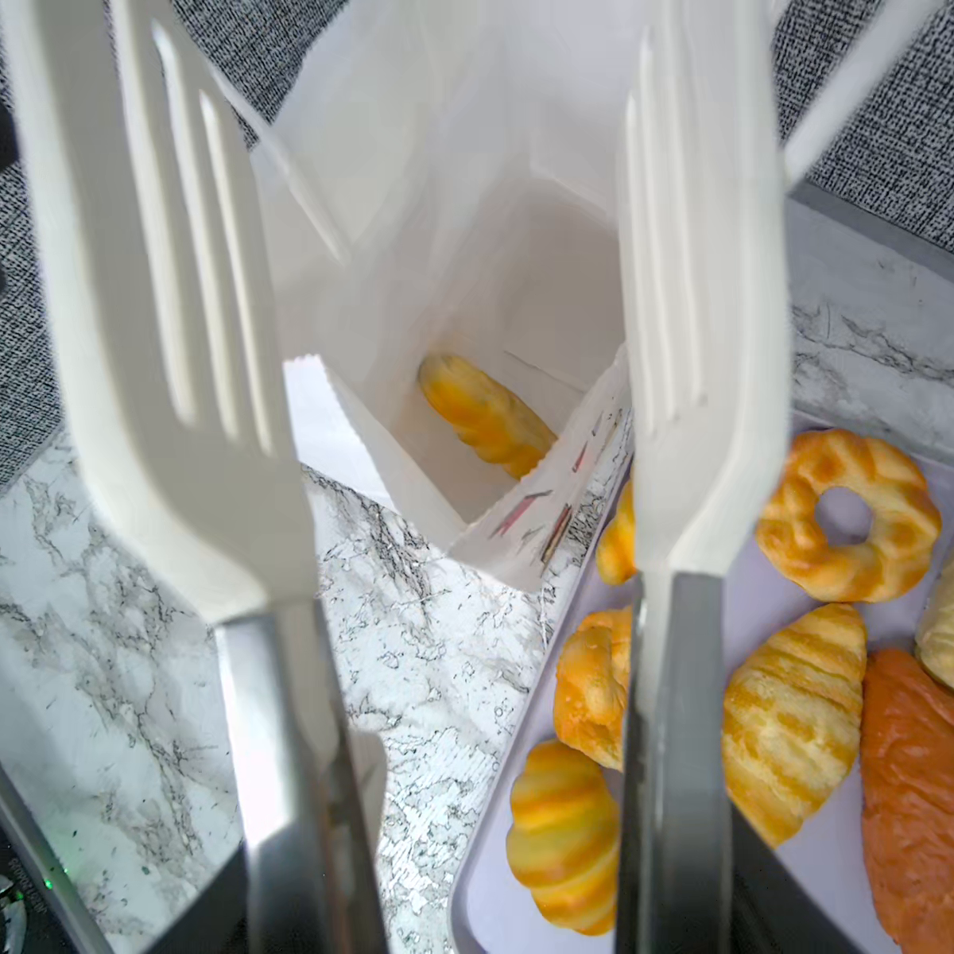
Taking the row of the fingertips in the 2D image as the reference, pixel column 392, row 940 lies below it.
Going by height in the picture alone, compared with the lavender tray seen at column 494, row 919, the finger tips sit higher.
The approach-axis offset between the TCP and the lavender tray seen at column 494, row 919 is 4.4 inches.
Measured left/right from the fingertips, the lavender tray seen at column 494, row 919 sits 0.2 inches to the left.
